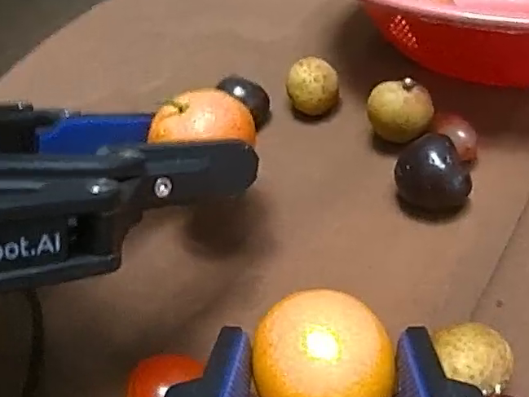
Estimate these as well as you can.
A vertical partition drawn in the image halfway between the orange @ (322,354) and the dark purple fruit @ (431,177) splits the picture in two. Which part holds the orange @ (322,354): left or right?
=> left
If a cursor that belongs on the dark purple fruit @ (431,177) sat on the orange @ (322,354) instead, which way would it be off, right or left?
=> left
